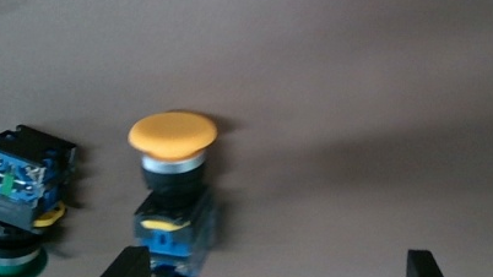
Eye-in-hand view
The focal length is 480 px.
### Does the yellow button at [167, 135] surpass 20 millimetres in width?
Yes.

